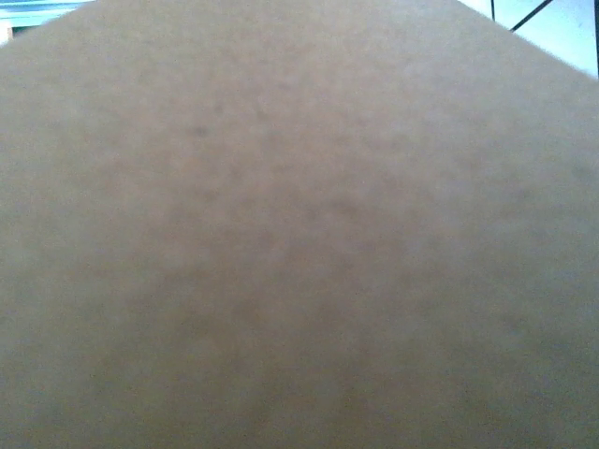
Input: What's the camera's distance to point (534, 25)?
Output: 26 cm.
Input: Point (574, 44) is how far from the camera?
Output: 23 cm.
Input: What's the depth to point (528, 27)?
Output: 27 cm.
